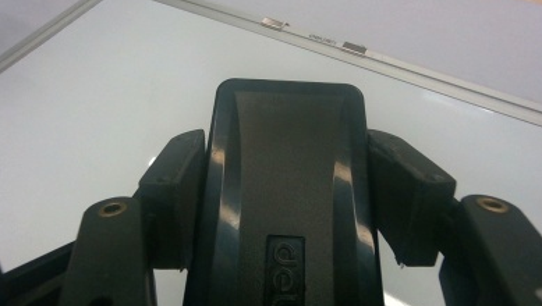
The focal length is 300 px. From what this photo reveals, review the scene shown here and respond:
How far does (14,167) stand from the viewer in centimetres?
18.8

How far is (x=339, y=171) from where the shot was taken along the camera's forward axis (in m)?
0.09

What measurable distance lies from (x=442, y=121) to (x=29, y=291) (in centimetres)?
21.6

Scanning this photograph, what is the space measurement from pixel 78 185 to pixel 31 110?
0.08m

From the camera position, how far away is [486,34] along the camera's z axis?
25.2 cm

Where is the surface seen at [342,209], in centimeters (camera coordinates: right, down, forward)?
(2.0, 1.6, 8.5)

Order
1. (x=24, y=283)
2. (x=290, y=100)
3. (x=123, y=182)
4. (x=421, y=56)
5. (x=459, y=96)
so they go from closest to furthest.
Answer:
(x=24, y=283) < (x=290, y=100) < (x=123, y=182) < (x=459, y=96) < (x=421, y=56)

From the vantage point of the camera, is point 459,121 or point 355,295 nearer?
point 355,295

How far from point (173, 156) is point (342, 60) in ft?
0.58

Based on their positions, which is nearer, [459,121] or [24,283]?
[24,283]

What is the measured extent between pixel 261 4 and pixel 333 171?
0.790 feet

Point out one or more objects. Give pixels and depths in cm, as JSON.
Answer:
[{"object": "black eraser", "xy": [287, 198], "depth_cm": 8.5}]

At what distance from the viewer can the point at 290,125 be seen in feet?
0.32

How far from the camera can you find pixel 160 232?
7.3 centimetres

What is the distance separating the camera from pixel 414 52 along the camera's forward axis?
24.3 cm

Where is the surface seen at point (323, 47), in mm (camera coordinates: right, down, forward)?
(40, -80, 233)

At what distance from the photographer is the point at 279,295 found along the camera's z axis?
0.07 m

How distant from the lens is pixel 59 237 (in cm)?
16.3
